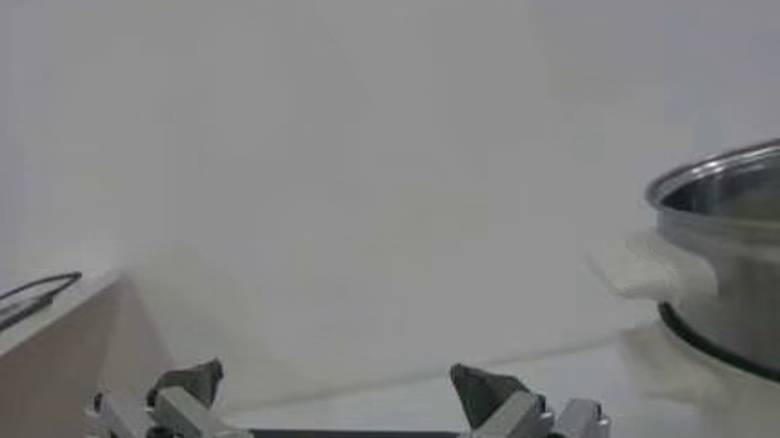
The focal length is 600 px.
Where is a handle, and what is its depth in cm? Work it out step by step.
Position in the image: (648, 269)
Opposite edges: (588, 260), (713, 271)
Apparent size = √((713 − 588)² + (271 − 260)²) = 125 px
Actual size ≈ 6.6 cm
Distance from the camera = focal length × actual size / apparent size = 600 × 6.6 / 125 = 31.7 cm
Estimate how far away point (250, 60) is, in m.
0.65
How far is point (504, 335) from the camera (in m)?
0.67
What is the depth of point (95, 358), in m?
0.75
